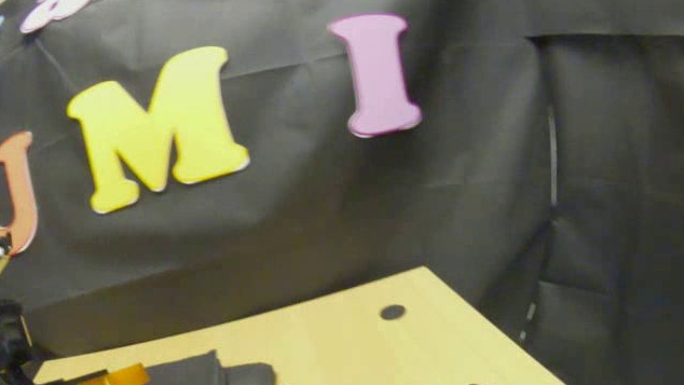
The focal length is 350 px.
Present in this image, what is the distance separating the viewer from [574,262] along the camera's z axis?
2.457 ft

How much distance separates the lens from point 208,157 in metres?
0.64

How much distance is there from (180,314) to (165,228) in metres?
0.23

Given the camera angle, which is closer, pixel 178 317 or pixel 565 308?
pixel 178 317

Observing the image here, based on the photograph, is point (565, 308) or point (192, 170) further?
point (565, 308)

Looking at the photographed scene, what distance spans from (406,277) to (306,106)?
0.47 metres

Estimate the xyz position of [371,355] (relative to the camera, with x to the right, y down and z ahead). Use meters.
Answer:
(0.044, 0.300, 0.503)

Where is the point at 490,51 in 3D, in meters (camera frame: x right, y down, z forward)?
(0.342, -0.411, 0.730)

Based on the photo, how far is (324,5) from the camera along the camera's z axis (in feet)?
2.17

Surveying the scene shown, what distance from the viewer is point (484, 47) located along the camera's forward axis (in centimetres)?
72.6

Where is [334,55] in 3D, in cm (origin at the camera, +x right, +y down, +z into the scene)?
(-2.1, -32.5, 66.7)

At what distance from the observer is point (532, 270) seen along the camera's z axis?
0.83m

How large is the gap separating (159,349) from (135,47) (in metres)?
0.75

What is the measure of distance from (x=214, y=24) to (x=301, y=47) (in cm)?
20.4

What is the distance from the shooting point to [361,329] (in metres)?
0.58

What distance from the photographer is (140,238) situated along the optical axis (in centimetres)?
62.5

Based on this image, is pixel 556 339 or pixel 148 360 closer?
pixel 148 360

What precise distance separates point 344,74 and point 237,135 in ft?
0.82

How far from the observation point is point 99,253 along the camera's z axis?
0.61 m

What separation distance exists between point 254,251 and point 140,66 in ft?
1.71

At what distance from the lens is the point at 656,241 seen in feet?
1.75
